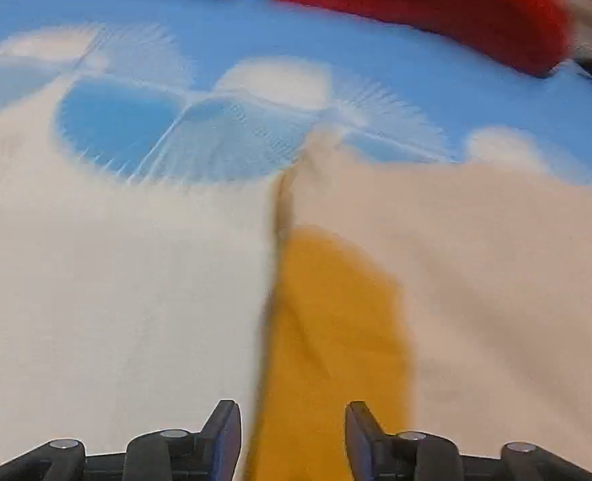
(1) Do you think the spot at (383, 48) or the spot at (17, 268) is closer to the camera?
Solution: spot at (17, 268)
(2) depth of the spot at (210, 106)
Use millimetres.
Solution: 496
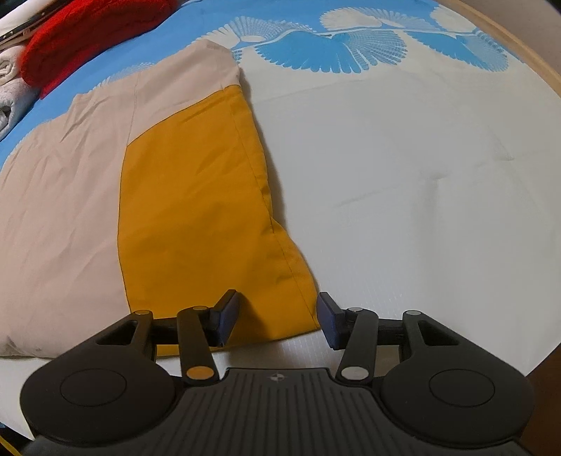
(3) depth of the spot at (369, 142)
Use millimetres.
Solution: 231
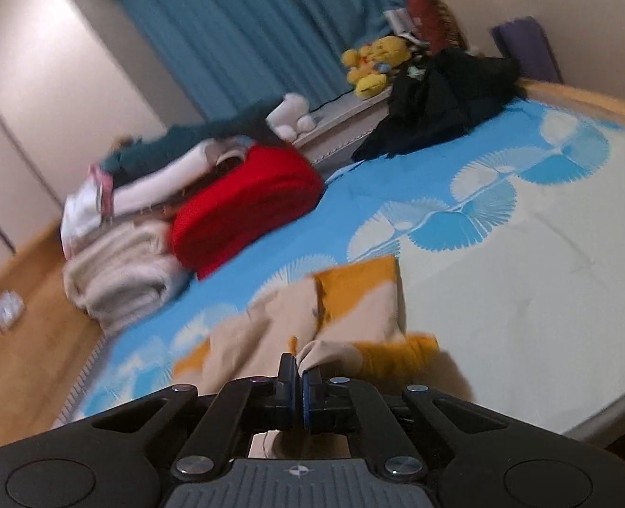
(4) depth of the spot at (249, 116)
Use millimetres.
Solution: 1212
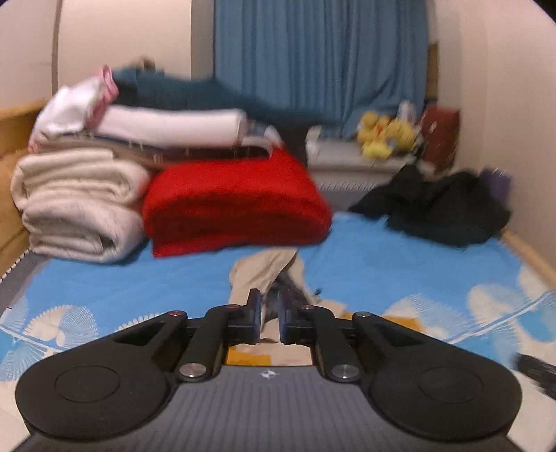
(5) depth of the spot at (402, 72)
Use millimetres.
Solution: 1539
